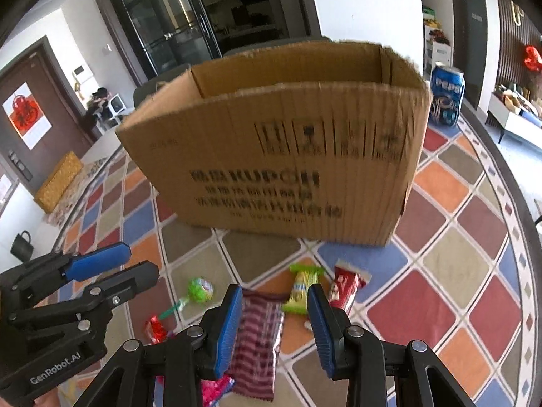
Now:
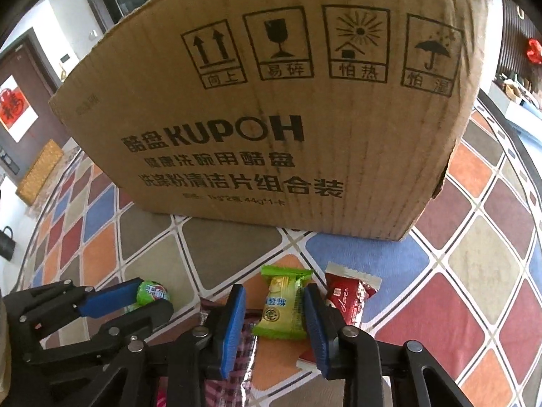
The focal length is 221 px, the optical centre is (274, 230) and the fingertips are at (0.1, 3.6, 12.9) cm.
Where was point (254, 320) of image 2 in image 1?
[283, 301]
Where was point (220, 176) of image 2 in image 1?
[263, 202]
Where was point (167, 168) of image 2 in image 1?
[222, 195]
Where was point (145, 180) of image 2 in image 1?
[200, 202]
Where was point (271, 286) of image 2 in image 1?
[297, 276]
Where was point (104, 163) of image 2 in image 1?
[167, 186]
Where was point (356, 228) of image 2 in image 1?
[352, 238]
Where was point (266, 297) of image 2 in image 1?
[293, 284]
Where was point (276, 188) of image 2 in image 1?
[300, 212]
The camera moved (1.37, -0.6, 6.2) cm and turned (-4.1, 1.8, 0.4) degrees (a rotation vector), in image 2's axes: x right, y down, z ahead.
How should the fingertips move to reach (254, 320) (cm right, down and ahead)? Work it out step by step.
Same point in image 1: (283, 301)
Lens distortion: too large to triangulate
Depth by eye ~ 12.4 cm
Right of the camera ~ -1.2 cm
Down from the camera ~ 5.4 cm
From the fingertips = (right, down, depth) - fingertips = (-1.2, 5.4, 12.4) - (0.1, 3.6, 12.9) = (-1.3, 1.8, -0.5) cm
Between the fingers? maybe
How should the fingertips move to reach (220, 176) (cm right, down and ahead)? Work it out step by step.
Same point in image 1: (263, 202)
Lens distortion: small
Without the rotation = (263, 202) rotated by (4.1, -1.8, -0.4) degrees = (256, 186)
Disparity in x = 256 - 220 = 36 px
Pixels from centre = 256 - 274 = -18 px
Depth = (focal length * move right - pixels from centre * move ahead) / disparity = (221 * 1.37 - (-18) * 6.2) / 36 = (302.77 - (-111.6)) / 36 = 414.37 / 36 = 11.5 cm
Right of the camera = (x - centre x) * depth / focal length = (220 - 274) * 11.5 / 221 = -2.8 cm
Down from the camera = (y - centre y) * depth / focal length = (176 - 230) * 11.5 / 221 = -2.8 cm
From the fingertips = (right, down, depth) - fingertips = (-2.8, -2.8, 11.5) - (0.1, 3.6, 12.9) = (-2.9, -6.4, -1.4) cm
Between the fingers? no
